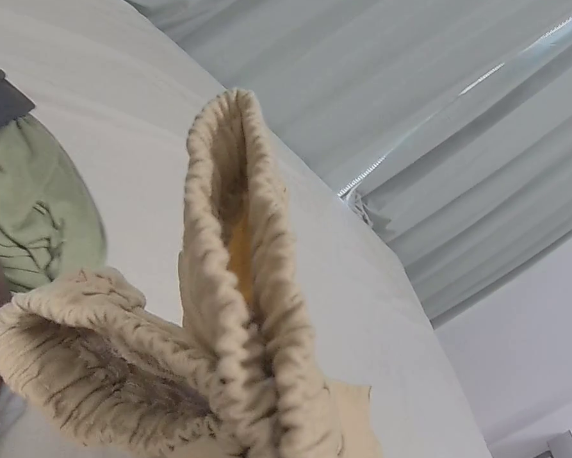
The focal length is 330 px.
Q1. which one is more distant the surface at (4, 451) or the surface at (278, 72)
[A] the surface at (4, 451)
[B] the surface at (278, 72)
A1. [B]

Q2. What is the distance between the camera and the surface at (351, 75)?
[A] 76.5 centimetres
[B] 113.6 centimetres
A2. [B]

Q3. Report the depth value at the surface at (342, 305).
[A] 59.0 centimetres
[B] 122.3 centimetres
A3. [A]

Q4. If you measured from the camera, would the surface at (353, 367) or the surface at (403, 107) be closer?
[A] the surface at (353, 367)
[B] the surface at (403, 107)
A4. [A]

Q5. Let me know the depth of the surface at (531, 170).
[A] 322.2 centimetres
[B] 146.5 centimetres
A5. [B]

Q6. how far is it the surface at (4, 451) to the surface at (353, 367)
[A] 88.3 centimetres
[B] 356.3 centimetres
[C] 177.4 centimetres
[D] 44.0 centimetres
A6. [D]

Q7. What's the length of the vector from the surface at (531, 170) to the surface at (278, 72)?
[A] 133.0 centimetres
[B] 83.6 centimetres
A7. [A]

